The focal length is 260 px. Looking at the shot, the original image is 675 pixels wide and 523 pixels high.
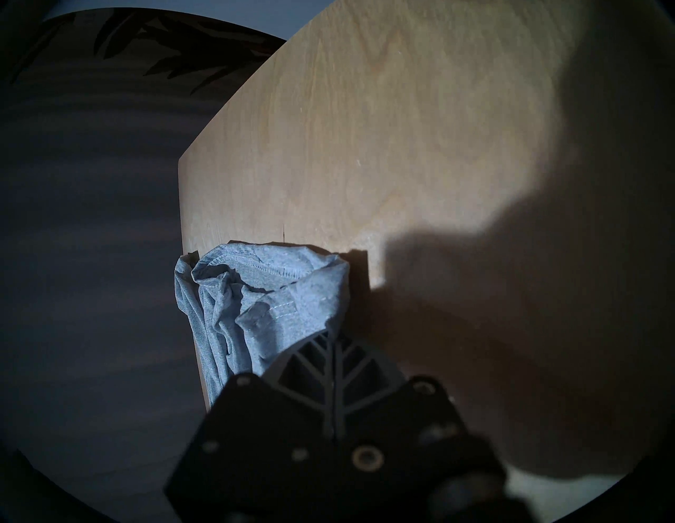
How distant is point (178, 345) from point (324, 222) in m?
1.063

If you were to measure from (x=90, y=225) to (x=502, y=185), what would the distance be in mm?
1042

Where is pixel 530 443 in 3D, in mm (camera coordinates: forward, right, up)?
(62, 59, -55)

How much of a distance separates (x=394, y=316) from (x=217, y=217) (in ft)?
0.768

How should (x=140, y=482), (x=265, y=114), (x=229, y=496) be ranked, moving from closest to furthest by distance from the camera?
(x=229, y=496) → (x=265, y=114) → (x=140, y=482)

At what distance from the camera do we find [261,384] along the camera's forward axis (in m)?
0.076

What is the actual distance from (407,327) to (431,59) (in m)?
0.093

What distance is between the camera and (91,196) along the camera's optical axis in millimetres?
689

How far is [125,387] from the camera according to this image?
2.686 feet

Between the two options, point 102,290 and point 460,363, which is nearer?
point 460,363

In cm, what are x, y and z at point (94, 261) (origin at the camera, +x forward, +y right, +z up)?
(72.0, -77.7, -0.5)

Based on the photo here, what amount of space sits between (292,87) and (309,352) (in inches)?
5.48

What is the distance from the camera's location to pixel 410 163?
0.283ft

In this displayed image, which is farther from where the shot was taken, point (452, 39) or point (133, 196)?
point (133, 196)

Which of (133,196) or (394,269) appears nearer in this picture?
(394,269)

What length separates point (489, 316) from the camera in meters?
0.071

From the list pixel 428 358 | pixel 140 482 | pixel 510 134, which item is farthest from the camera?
pixel 140 482

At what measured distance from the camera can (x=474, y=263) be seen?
0.074m

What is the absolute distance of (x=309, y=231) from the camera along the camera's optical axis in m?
0.137

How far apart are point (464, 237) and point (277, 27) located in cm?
49.0

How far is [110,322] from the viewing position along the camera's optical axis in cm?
77.4

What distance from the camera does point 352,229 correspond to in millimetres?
111

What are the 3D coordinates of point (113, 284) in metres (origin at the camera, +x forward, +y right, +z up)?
(0.766, -0.740, -0.083)
